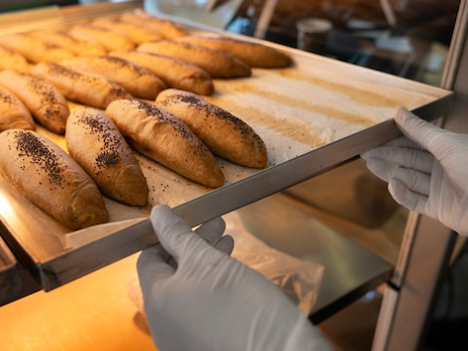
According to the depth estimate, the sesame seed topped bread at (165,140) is 73.1 cm from the camera.
